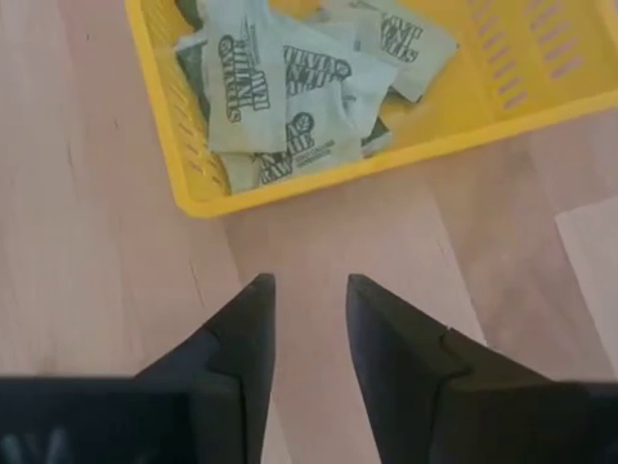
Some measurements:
Prompt: Is the green packet @ [401, 36] on the right-hand or left-hand side of the shallow bright yellow plastic tray @ [543, 68] in this picture?
Response: left

Prompt: Moving forward 10 centimetres, would the gripper's fingertips go farther than the shallow bright yellow plastic tray @ [543, 68]?
Response: yes

Prompt: i'm wondering: would 7 centimetres forward leave the fingertips short of the green packet @ [401, 36]?
Response: yes

